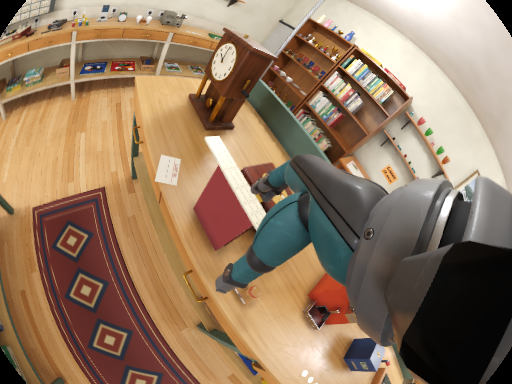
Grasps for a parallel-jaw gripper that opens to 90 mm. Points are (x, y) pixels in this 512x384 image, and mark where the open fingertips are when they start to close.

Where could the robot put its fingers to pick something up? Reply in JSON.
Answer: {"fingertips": [[248, 281], [251, 302]]}

